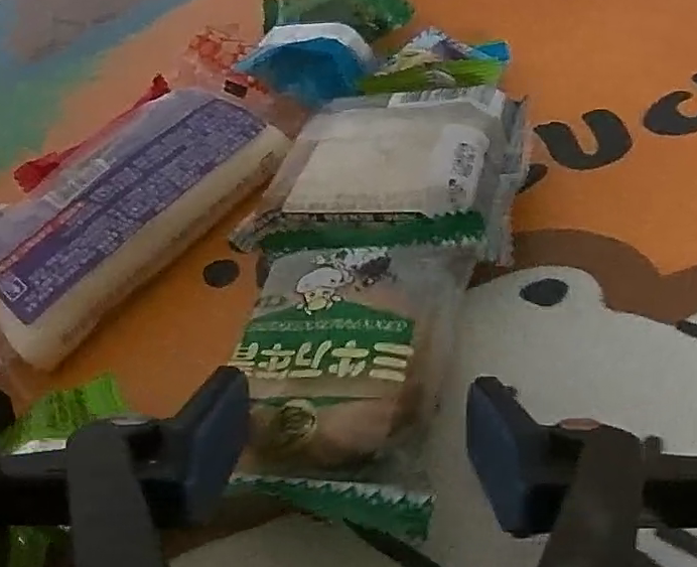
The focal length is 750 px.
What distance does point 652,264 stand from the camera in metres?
0.195

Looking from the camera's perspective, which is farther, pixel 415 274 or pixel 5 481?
pixel 415 274

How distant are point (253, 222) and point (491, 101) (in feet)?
0.260

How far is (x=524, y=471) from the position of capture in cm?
9.6

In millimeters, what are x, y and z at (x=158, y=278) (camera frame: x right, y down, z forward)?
(-62, -1, 240)

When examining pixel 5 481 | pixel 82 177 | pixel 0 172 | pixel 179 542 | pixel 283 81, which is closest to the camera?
pixel 5 481

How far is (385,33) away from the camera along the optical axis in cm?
30.5

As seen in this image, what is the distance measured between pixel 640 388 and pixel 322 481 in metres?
0.078

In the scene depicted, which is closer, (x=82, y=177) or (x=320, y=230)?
(x=320, y=230)

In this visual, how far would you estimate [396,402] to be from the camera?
0.164 metres

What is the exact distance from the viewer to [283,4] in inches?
12.02

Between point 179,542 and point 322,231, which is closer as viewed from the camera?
point 179,542

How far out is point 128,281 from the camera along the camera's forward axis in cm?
22.9

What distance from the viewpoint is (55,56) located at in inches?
16.07

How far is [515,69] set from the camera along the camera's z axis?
279 millimetres

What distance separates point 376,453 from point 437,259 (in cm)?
5.5

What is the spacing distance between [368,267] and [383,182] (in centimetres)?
2.9

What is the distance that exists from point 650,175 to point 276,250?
117 mm

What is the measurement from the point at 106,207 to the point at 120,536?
0.174 metres

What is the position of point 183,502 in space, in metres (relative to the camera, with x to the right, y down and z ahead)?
(-0.022, 0.029, 0.095)

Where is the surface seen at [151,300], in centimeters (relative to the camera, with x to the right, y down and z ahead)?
(-6.2, 0.6, 23.4)

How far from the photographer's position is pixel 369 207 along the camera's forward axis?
0.669 feet

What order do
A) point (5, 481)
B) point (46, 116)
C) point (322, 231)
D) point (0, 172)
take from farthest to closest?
1. point (46, 116)
2. point (0, 172)
3. point (322, 231)
4. point (5, 481)
